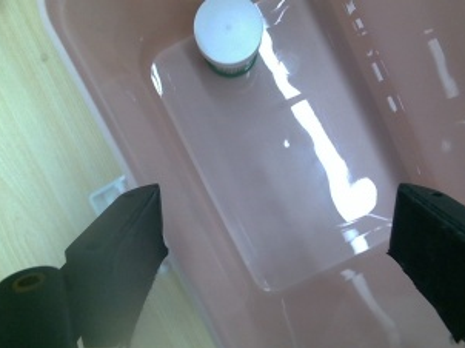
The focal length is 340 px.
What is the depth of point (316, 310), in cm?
23.9
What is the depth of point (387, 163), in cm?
25.5
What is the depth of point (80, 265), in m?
0.066
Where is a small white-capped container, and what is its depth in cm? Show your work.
Location: (230, 30)
Endpoints: (194, 37), (260, 37)
Size in the image = 260 - 194 = 66 px
Physical size ~ 3.8 cm
Depth = focal length * physical size / size in the image = 340 * 3.8 / 66 = 19.6 cm
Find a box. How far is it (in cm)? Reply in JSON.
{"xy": [291, 168], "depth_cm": 25.6}
